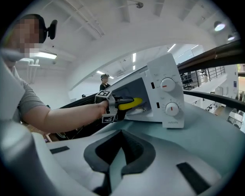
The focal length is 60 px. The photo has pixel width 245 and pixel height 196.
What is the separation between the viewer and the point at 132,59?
380.0 centimetres

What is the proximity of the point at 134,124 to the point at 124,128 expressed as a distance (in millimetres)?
59

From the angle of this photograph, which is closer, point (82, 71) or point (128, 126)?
point (128, 126)

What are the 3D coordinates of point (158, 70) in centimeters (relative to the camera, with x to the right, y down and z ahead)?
(9.9, -7.8, 14.3)

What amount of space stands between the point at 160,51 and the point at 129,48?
12.415 ft

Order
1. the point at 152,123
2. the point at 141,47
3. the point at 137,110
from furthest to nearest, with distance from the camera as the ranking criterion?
the point at 141,47
the point at 137,110
the point at 152,123

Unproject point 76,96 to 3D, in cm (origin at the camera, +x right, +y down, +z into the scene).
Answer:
(-258.3, -8.5, 283.3)

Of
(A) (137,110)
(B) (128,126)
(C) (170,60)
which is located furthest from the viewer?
(A) (137,110)

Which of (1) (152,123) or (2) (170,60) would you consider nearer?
(2) (170,60)

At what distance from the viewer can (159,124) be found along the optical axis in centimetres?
22.6

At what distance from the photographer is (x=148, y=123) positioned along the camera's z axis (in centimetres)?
26.6

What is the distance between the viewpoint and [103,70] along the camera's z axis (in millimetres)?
4285

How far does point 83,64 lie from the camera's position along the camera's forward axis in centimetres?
202.5

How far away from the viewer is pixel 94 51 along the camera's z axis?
1833 millimetres

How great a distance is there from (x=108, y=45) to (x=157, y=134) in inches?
102.87

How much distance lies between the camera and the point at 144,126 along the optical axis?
10.13 inches

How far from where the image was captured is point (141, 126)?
26.7 centimetres

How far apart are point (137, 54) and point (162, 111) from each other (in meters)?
4.519

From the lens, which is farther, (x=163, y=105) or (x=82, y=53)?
(x=82, y=53)

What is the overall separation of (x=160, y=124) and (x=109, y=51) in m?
2.399

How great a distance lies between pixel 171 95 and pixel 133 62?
4988 millimetres

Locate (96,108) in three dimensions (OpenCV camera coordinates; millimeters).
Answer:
(-106, 43, 223)

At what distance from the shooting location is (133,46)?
63.11 inches
